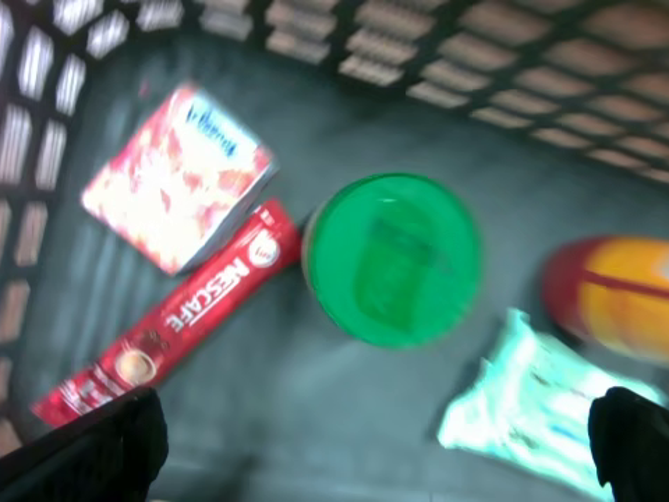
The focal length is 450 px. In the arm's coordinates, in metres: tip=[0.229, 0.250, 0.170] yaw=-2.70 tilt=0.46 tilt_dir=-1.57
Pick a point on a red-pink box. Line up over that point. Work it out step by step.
Red-pink box: pixel (170, 194)
Going straight down, the gripper lands at: (342, 337)
Offset right in the image ≈ -0.072 m
Offset up in the image ≈ 0.054 m
Image right, in the arm's axes = (cos(yaw), sin(yaw)) = (cos(-2.70), sin(-2.70)) = (-0.904, -0.427)
Image up, in the arm's axes = (-sin(yaw), cos(yaw)) = (0.427, -0.904)
Move = offset right * image right + offset up * image up = -0.072 * (-0.904, -0.427) + 0.054 * (0.427, -0.904) = (0.088, -0.018) m
New position = tip + move = (0.229, 0.250) + (0.088, -0.018) = (0.317, 0.232) m
Distance to move = sqrt(0.088^2 + (-0.018)^2) = 0.090 m
Already lined up (within 0.02 m)? 0.090 >= 0.02, so no
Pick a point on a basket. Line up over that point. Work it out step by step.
Basket: pixel (659, 91)
Going straight down, the gripper lands at: (342, 337)
Offset right in the image ≈ 0.123 m
Offset up in the image ≈ 0.094 m
Image right, in the arm's axes = (cos(yaw), sin(yaw)) = (cos(-2.70), sin(-2.70)) = (-0.904, -0.427)
Image up, in the arm's axes = (-sin(yaw), cos(yaw)) = (0.427, -0.904)
Move = offset right * image right + offset up * image up = 0.123 * (-0.904, -0.427) + 0.094 * (0.427, -0.904) = (-0.071, -0.137) m
New position = tip + move = (0.229, 0.250) + (-0.071, -0.137) = (0.158, 0.113) m
Distance to move = sqrt((-0.071)^2 + (-0.137)^2) = 0.154 m
Already lined up (within 0.02 m)? 0.154 >= 0.02, so no
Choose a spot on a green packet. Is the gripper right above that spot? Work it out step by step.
Green packet: pixel (514, 420)
Going straight down, the gripper lands at: (342, 337)
Offset right in the image ≈ 0.106 m
Offset up in the image ≈ -0.067 m
Image right, in the arm's axes = (cos(yaw), sin(yaw)) = (cos(-2.70), sin(-2.70)) = (-0.904, -0.427)
Image up, in the arm's axes = (-sin(yaw), cos(yaw)) = (0.427, -0.904)
Move = offset right * image right + offset up * image up = 0.106 * (-0.904, -0.427) + (-0.067) * (0.427, -0.904) = (-0.124, 0.015) m
New position = tip + move = (0.229, 0.250) + (-0.124, 0.015) = (0.105, 0.265) m
Distance to move = sqrt((-0.124)^2 + 0.015^2) = 0.125 m
Lined up (within 0.02 m)? 0.125 >= 0.02, so no
